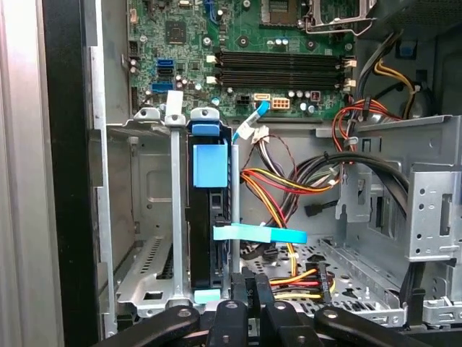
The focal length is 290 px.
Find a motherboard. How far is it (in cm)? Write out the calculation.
Position in the image: (234, 54)
Opposite edges: (129, 60), (345, 60)
Apparent span = 345 − 129 = 216 px
True span ≈ 22.5 cm
Distance = focal length × true span / apparent span = 290 × 22.5 / 216 = 30.2 cm
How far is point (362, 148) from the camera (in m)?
0.30
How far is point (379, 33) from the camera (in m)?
0.31
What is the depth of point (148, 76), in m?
0.30
